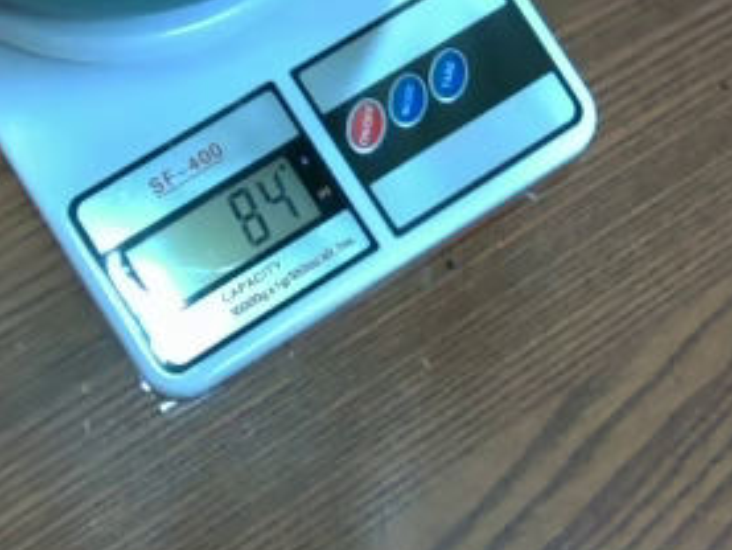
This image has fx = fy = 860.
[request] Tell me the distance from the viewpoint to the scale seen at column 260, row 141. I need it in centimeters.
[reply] 23.6 cm
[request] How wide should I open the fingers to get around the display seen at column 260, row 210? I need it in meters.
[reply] 0.021 m
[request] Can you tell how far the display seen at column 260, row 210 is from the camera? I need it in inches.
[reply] 9.2 in
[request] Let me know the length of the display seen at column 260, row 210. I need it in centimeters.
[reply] 5.1 cm
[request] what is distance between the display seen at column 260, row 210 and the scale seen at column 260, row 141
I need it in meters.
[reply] 0.019 m
